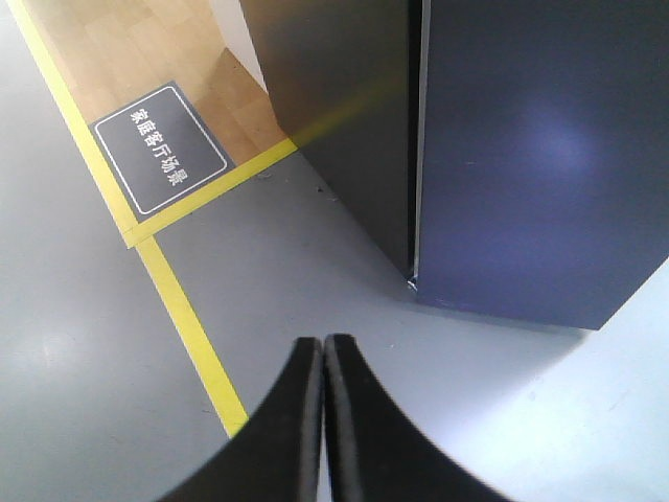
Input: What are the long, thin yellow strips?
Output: Floor marking lines
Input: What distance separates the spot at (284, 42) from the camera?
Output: around 94.7 centimeters
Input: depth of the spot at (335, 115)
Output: around 93.6 centimeters
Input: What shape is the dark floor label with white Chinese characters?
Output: Rectangular
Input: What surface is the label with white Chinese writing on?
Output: The brown wood-look floor
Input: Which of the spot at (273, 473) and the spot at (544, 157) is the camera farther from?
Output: the spot at (544, 157)
